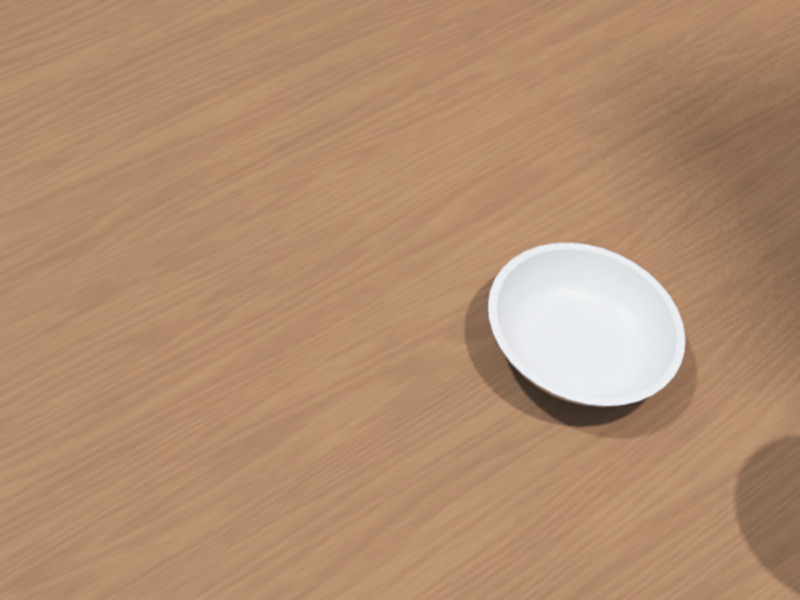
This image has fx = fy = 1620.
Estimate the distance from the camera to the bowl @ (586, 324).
about 0.642m
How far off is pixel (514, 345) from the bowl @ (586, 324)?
about 0.035m
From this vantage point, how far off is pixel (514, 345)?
about 0.624m
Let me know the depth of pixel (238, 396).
about 0.595m
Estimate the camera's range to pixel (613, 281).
about 0.649m
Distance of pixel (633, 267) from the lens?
about 0.645m
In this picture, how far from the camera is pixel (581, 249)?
about 0.646m
